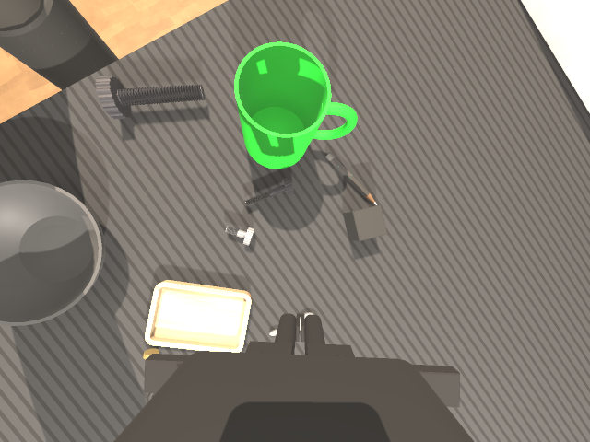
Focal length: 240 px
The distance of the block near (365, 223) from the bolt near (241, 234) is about thirteen centimetres.
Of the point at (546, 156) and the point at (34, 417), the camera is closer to the point at (34, 417).
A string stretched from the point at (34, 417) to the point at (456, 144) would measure fifty-six centimetres.
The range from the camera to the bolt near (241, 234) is twenty-seven centimetres.
